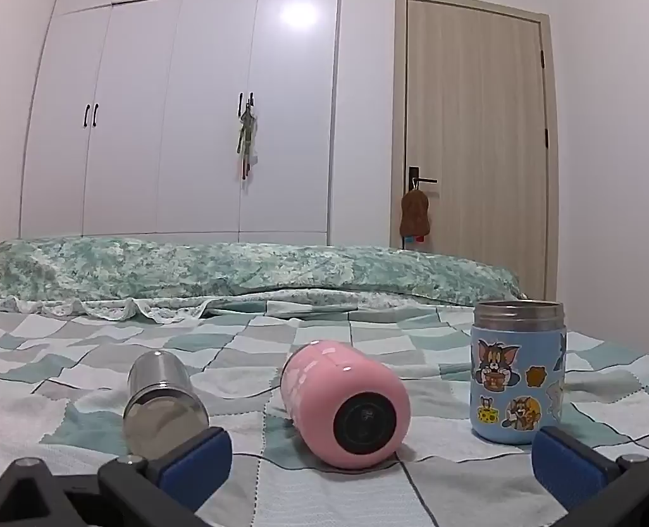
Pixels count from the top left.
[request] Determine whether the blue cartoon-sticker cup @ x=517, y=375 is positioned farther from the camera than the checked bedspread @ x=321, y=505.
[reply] Yes.
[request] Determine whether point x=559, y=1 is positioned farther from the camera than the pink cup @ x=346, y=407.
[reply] Yes.
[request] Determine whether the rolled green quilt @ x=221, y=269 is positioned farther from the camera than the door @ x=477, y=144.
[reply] No.
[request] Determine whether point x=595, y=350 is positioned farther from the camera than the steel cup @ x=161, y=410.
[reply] Yes.
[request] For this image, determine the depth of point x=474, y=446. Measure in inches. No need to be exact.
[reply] Close to 13 in.
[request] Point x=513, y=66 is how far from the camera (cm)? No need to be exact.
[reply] Roughly 231 cm from the viewpoint.
